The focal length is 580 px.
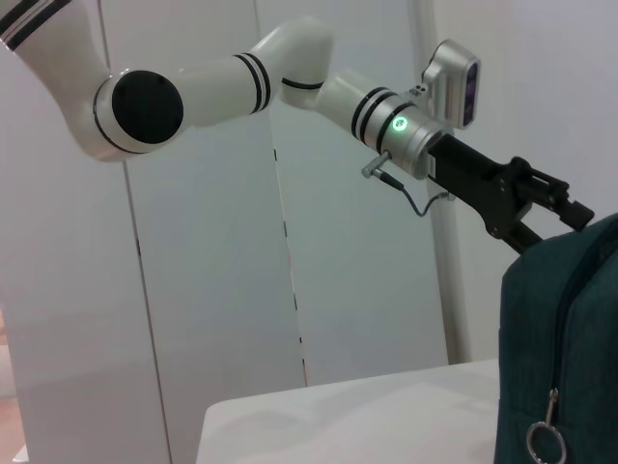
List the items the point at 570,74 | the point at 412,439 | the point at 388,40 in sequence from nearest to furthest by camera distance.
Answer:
1. the point at 412,439
2. the point at 570,74
3. the point at 388,40

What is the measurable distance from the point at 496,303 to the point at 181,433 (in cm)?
98.6

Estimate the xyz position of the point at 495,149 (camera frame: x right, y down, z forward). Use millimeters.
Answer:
(349, -164, 1139)

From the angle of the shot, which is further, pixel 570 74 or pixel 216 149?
pixel 216 149

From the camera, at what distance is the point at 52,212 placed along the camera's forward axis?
160.2 cm

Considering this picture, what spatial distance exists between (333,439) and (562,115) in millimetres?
598

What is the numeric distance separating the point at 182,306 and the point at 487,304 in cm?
82.7

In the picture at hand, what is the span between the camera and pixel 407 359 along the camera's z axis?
5.371 feet

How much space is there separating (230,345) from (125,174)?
0.56 m

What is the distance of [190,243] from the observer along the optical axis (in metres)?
1.64

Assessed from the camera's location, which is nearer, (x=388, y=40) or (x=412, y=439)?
(x=412, y=439)

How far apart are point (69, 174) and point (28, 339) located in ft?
1.54

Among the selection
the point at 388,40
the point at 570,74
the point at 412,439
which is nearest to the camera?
the point at 412,439

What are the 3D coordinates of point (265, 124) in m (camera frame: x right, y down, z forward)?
(-0.140, -0.305, 1.627)

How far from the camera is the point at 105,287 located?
64.12 inches

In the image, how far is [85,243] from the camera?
1615 millimetres

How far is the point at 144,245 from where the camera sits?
1.63 meters

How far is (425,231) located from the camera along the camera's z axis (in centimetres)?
157.8

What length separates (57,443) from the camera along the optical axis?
166.5 cm

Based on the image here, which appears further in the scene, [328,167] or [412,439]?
[328,167]

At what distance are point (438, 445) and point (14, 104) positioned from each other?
57.99 inches

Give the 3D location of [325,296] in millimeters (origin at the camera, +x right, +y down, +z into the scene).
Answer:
(29, 176, 1639)

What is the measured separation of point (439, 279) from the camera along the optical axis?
1.61m
